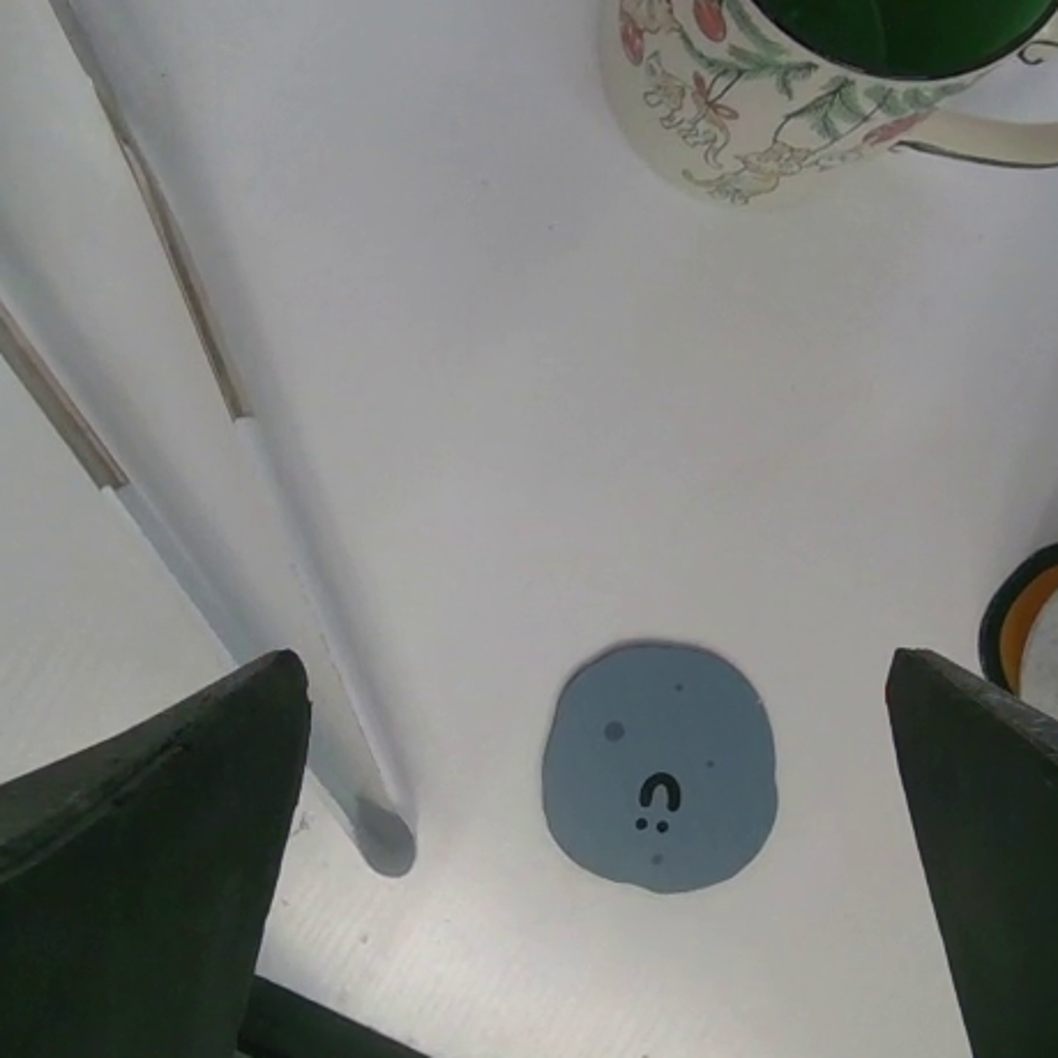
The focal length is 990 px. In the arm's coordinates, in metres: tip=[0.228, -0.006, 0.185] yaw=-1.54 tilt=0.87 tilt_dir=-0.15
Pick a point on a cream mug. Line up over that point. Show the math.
Cream mug: pixel (750, 116)
Going straight down, the gripper lands at: (493, 594)
Gap right in the image: about 0.063 m
Gap up in the image: about 0.130 m
Image right, in the arm's axes = (cos(yaw), sin(yaw)) = (cos(-1.54), sin(-1.54)) = (0.031, -1.000)
Image up, in the arm's axes = (-sin(yaw), cos(yaw)) = (1.000, 0.031)
Move = gap right * image right + gap up * image up = 0.063 * (0.031, -1.000) + 0.130 * (1.000, 0.031) = (0.132, -0.059) m
Goal = tip + move = (0.228, -0.006) + (0.132, -0.059) = (0.360, -0.065) m
Length of the move = sqrt(0.132^2 + (-0.059)^2) = 0.145 m
Lined up already (within 0.02 m)? 0.145 >= 0.02, so no
